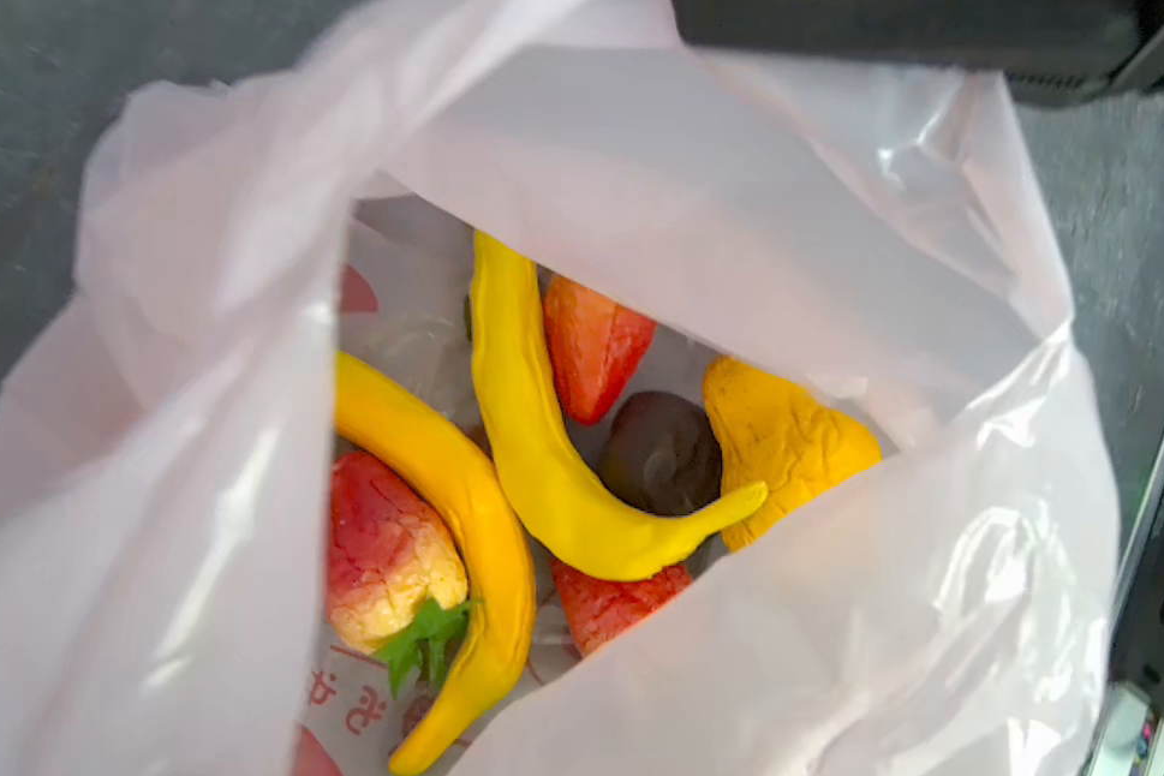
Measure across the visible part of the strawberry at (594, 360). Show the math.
Physical size ≈ 4.0 cm
Edges: (545, 336), (630, 378)
Size in the image = √((630 - 545)² + (378 - 336)²) = 95 px
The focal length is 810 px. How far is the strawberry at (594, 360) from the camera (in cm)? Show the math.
Depth = focal length · physical size / size in the image = 810 · 4.0 / 95 = 34.1 cm
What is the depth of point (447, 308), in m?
0.355
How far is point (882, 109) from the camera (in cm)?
14.4
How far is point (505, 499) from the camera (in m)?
0.322
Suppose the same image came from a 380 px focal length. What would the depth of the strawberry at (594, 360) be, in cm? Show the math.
Depth = focal length · physical size / size in the image = 380 · 4.0 / 95 = 16.0 cm
